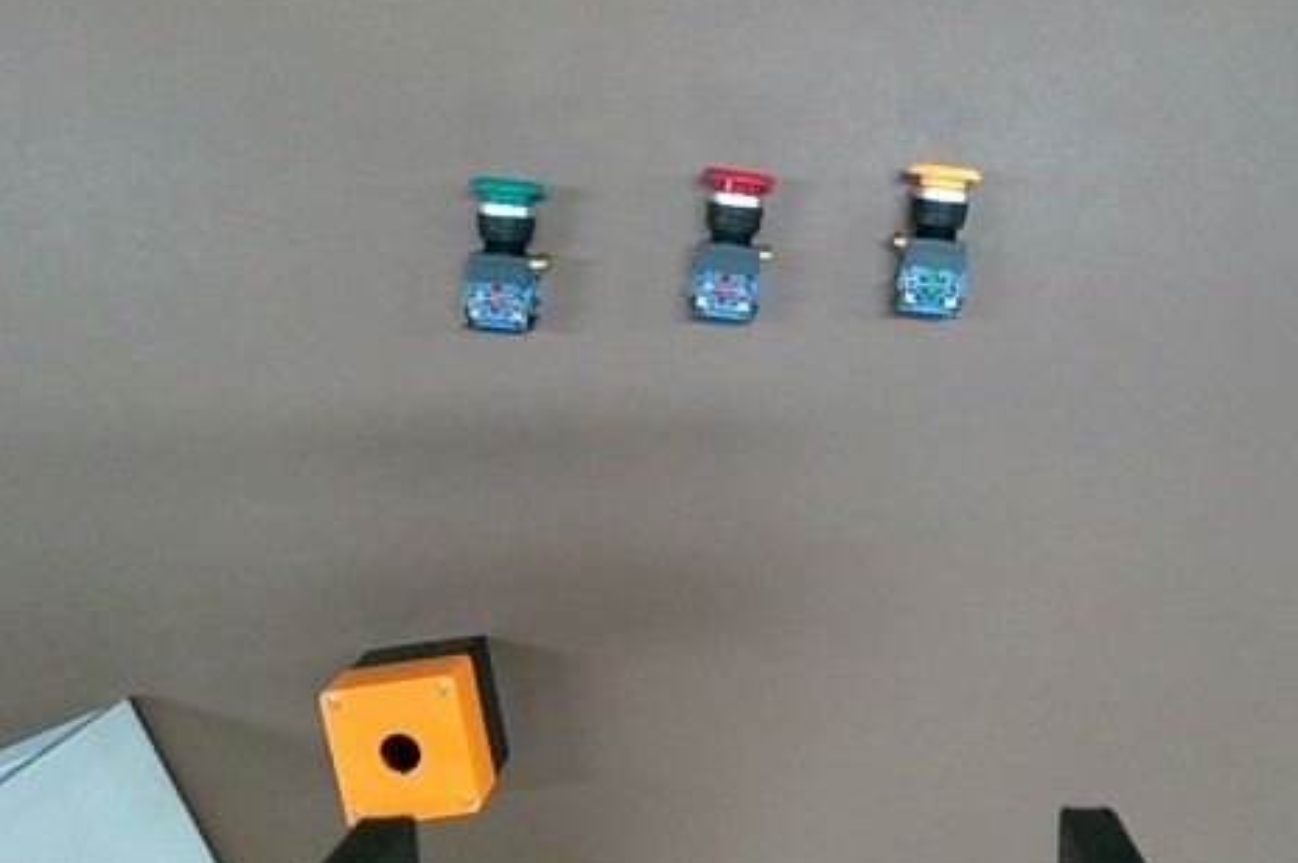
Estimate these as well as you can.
the orange box width across ... 0.091 meters
depth of the orange box ... 0.562 meters
